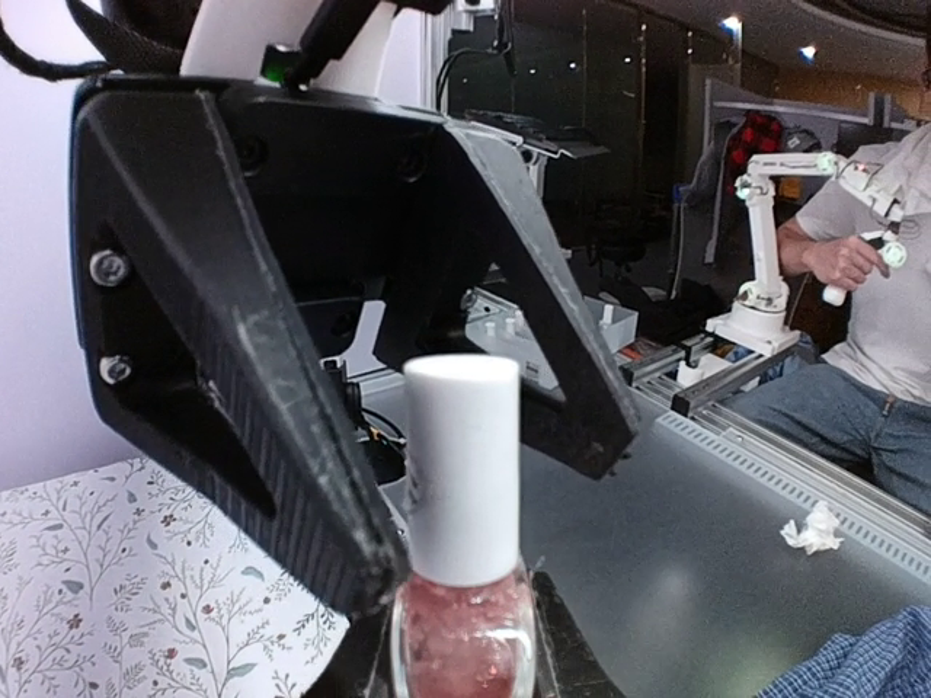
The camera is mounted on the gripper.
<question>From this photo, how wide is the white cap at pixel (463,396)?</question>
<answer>About 0.6in.</answer>
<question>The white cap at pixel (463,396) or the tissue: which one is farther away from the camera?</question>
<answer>The tissue.</answer>
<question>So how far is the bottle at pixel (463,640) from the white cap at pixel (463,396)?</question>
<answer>About 1.4in.</answer>
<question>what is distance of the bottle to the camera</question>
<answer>About 2.4in.</answer>
